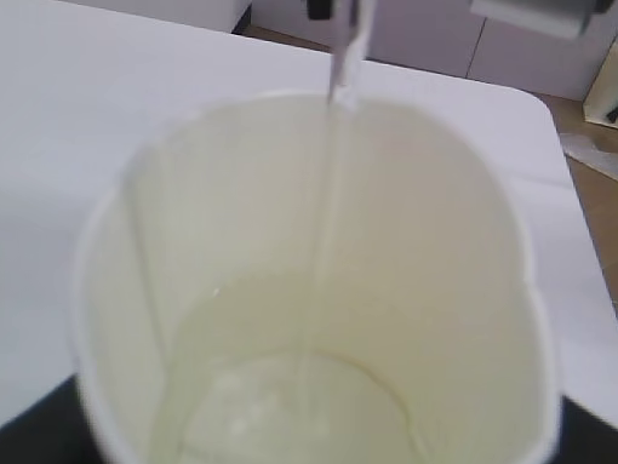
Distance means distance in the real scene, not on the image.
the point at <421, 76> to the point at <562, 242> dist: 19.8 centimeters
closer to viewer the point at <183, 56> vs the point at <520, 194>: the point at <520, 194>
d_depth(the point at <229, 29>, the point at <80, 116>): 147.8 centimeters
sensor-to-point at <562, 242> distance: 34.8 centimeters
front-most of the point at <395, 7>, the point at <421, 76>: the point at <421, 76>
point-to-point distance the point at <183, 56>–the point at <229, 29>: 149.3 centimeters
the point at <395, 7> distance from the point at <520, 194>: 173.9 centimeters
